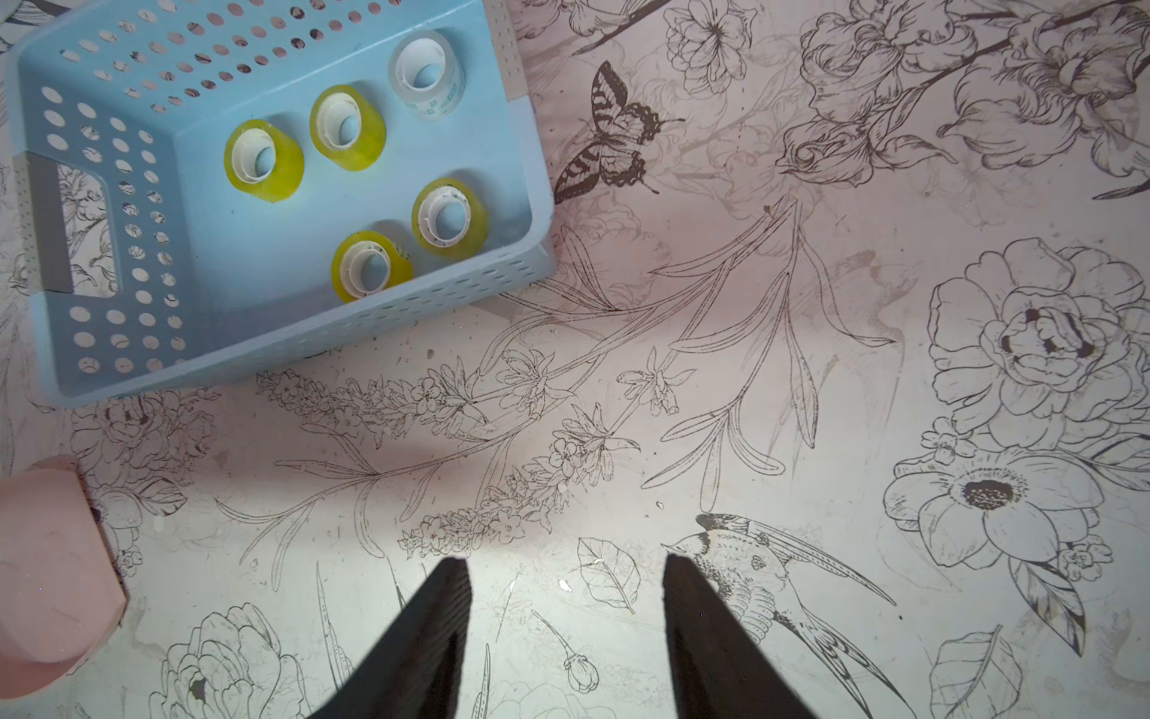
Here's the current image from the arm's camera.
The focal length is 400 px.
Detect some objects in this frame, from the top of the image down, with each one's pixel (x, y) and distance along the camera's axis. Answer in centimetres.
1. clear tape roll: [425, 72], 28.3 cm
2. yellow tape roll: [345, 128], 29.2 cm
3. yellow tape roll: [261, 160], 30.1 cm
4. yellow tape roll: [448, 220], 27.4 cm
5. yellow tape roll: [366, 263], 28.3 cm
6. blue plastic basket: [218, 283], 30.5 cm

